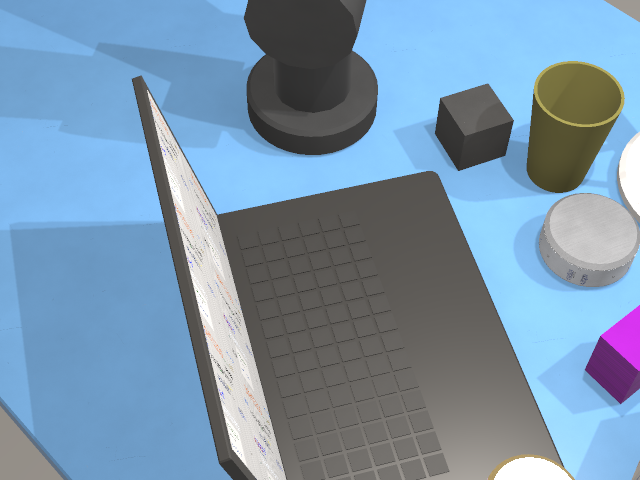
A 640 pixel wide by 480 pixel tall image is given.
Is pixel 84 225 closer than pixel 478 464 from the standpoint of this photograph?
No

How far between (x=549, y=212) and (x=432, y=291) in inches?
5.15

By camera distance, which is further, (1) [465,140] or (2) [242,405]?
(1) [465,140]

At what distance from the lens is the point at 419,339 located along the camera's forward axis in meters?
0.873

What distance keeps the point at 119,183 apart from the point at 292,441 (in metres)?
0.318

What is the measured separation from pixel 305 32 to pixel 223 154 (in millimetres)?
173

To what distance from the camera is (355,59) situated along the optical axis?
1032mm

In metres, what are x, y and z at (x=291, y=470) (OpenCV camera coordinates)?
(-0.022, 0.180, 0.804)

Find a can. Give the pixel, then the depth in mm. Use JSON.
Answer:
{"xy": [589, 239], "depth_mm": 906}

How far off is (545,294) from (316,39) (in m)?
0.301

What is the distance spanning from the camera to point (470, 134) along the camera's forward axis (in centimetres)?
95.5

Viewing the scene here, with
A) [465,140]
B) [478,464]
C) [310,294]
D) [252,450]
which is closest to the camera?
[252,450]

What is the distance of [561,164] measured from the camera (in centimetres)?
93.9

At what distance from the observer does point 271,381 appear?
0.849 m

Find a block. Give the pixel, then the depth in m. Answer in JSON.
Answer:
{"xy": [473, 126], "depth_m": 0.960}

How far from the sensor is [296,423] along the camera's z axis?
826mm

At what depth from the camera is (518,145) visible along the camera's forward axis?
101.4 centimetres

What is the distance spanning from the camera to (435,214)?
3.115ft

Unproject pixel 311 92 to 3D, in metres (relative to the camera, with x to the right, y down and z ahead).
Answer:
(-0.008, -0.138, 0.967)
